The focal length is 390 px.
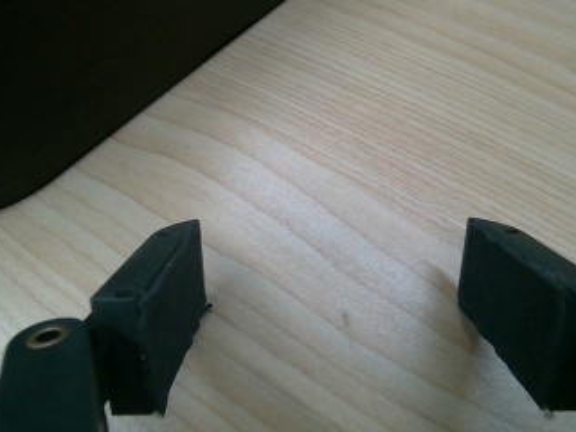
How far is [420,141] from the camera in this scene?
13.3 centimetres

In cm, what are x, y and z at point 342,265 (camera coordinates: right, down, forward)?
(1.6, 1.4, 11.1)

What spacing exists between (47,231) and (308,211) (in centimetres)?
7.9

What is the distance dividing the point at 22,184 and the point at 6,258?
2.2 centimetres

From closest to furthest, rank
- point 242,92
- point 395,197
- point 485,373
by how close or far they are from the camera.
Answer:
1. point 485,373
2. point 395,197
3. point 242,92

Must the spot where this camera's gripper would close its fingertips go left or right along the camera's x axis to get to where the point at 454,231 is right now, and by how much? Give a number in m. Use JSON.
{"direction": "right", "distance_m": 0.038}

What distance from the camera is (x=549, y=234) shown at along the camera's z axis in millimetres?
114

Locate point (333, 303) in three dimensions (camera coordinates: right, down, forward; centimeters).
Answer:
(1.2, 2.4, 10.5)

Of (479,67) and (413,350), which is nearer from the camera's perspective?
(413,350)

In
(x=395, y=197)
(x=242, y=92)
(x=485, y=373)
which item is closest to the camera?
(x=485, y=373)

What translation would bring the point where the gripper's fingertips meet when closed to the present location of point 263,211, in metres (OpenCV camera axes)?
(-0.019, -0.008, 0.008)

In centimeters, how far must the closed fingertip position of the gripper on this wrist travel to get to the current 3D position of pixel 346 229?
0.7

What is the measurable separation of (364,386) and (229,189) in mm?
69

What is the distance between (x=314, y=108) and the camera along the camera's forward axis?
0.141 m

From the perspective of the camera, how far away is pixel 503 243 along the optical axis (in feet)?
0.244

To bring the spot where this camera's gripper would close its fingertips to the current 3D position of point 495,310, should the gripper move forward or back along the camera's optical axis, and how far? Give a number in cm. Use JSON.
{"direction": "back", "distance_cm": 3.6}

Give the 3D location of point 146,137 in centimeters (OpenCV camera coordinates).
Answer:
(-4.9, -2.7, 13.6)

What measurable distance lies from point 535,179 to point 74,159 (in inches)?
5.91

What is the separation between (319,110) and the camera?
0.462 feet

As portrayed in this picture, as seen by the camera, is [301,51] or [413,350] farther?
[301,51]

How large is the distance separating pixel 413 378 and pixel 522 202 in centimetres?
6.6

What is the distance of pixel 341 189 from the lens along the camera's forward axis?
123 mm

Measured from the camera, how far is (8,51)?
3.79 inches

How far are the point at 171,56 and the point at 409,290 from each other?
0.365 feet

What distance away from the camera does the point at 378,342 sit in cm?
10.0

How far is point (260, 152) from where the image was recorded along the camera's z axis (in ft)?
0.433

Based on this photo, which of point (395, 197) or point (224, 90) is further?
point (224, 90)
